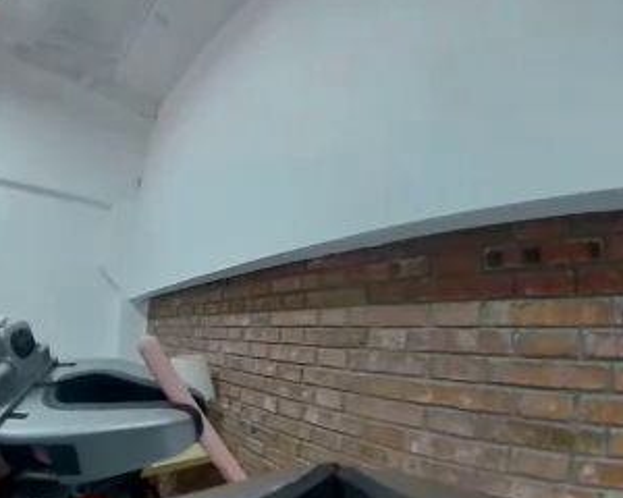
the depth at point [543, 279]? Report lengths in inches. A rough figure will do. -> around 19 in
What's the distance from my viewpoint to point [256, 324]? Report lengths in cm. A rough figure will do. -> around 109 cm
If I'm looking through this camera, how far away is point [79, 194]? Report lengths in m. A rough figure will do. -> around 2.06 m
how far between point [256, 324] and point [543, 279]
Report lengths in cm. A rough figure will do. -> around 90 cm
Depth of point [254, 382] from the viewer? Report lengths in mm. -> around 1036 mm
